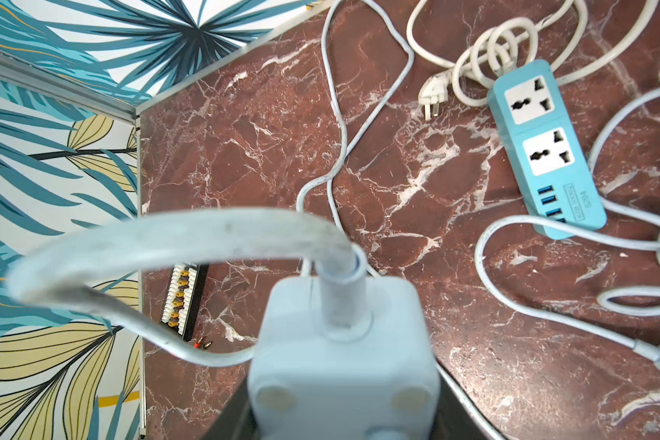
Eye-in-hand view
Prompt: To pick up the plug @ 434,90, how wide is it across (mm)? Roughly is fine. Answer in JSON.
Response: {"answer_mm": 34}

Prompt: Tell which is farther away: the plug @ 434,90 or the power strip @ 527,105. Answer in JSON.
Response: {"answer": "plug"}

